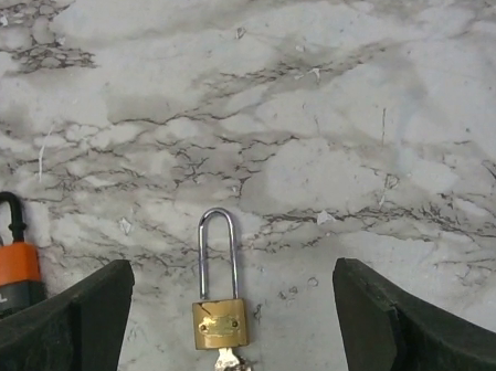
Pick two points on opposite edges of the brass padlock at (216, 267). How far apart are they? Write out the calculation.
Real span ≈ 8.0 cm
Opposite edges: (212, 209), (222, 348)
Apparent span = √((222 - 212)² + (348 - 209)²) = 139 px
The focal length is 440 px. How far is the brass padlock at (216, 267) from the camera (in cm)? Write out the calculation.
Depth = focal length · real span / apparent span = 440 · 8.0 / 139 = 25.3 cm
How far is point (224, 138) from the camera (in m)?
0.27
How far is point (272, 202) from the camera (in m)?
0.26
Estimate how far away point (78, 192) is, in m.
0.28
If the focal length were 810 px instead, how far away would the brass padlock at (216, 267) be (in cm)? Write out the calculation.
Depth = focal length · real span / apparent span = 810 · 8.0 / 139 = 46.6 cm
